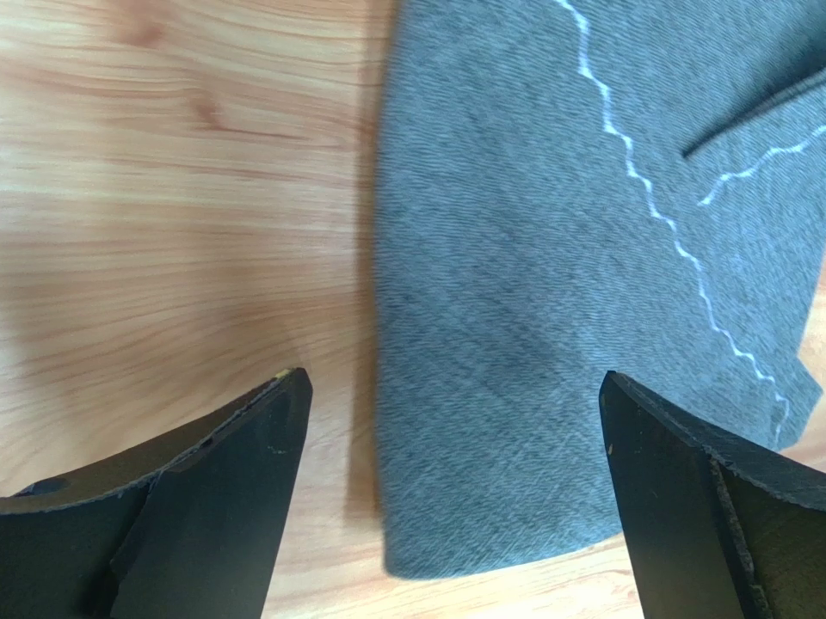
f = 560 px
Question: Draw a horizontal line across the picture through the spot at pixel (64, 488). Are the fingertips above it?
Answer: yes

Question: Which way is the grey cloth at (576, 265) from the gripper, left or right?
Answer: right

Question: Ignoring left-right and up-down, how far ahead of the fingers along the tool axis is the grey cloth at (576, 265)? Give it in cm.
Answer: around 4.6 cm

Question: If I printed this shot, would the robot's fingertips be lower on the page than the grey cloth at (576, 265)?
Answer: yes

